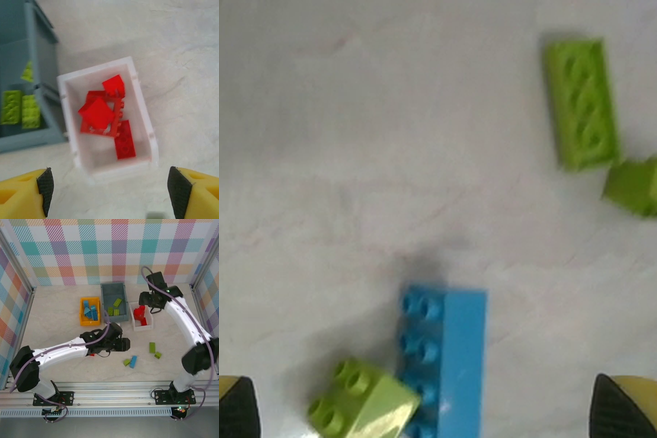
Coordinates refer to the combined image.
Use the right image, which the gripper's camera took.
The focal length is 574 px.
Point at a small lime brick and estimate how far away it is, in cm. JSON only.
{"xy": [361, 414], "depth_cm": 19.8}
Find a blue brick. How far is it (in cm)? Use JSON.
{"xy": [451, 371], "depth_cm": 21.6}
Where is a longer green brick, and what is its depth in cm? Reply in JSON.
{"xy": [580, 102], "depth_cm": 28.0}
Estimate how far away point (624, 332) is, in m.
0.299
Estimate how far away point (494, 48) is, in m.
0.271
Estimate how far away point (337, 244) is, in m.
0.231
